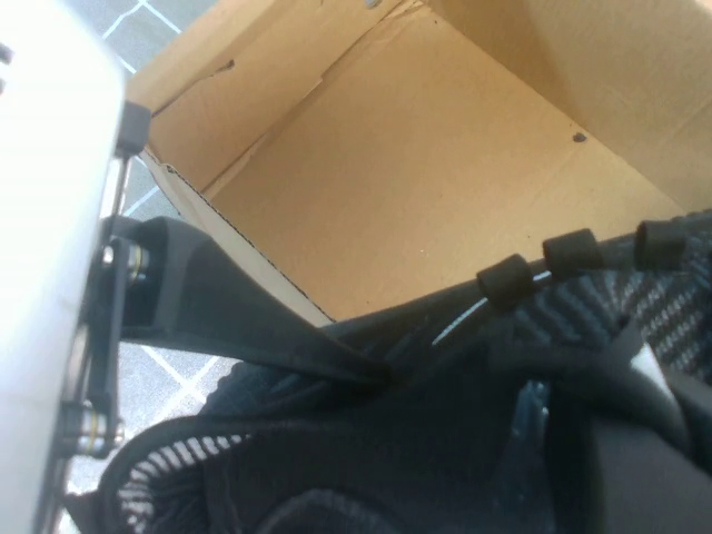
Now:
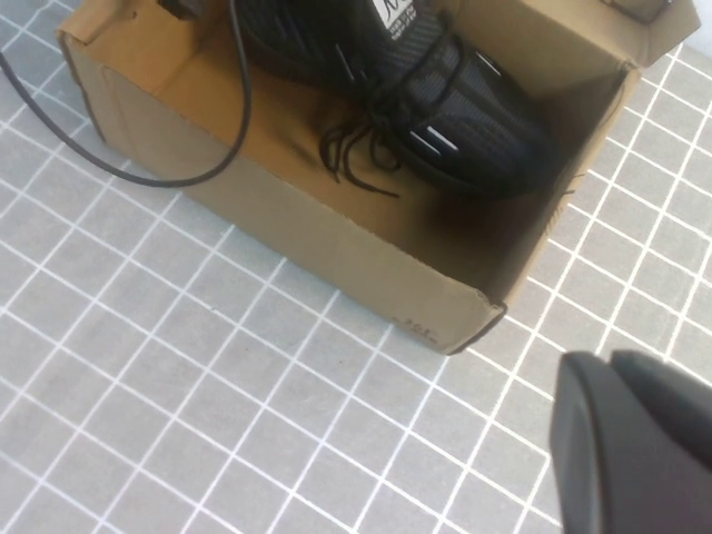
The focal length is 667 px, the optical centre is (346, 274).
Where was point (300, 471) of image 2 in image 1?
out of view
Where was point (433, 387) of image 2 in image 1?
out of view
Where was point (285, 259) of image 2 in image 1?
hidden
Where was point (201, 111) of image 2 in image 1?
[313, 182]
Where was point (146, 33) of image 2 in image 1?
[249, 86]
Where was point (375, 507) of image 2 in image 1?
out of view
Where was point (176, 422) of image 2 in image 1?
out of view
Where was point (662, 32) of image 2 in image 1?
out of view
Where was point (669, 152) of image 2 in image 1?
out of view
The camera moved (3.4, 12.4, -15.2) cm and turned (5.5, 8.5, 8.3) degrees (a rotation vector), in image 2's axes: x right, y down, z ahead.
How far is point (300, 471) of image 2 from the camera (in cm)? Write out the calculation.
Same point in image 1: out of view, so can't triangulate
Depth by eye ~ 46.4 cm
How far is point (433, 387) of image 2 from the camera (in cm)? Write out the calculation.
Same point in image 1: out of view, so can't triangulate
Depth by eye ~ 49.5 cm
